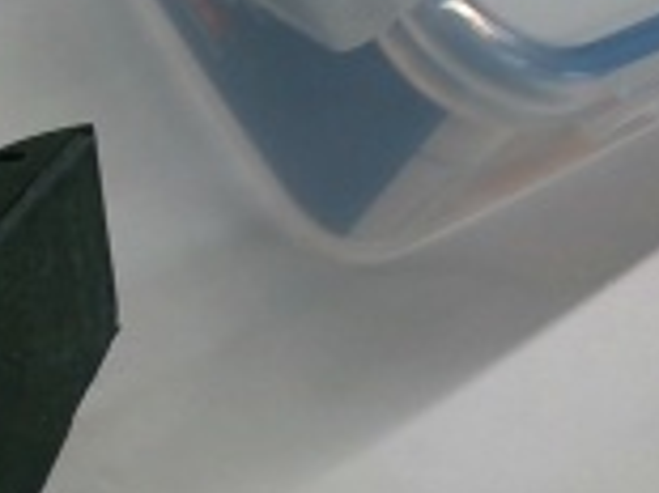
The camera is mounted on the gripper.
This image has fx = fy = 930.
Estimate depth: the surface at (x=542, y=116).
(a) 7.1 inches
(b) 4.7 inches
(b) 4.7 inches
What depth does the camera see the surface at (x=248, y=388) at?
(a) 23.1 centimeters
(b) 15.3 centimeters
(b) 15.3 centimeters
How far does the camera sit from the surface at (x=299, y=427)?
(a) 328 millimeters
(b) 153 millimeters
(b) 153 millimeters
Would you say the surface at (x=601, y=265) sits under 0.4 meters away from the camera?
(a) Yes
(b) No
(a) Yes
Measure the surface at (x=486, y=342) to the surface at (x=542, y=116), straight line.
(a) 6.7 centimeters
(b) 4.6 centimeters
(a) 6.7 centimeters
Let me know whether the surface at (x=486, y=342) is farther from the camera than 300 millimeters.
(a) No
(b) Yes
(a) No
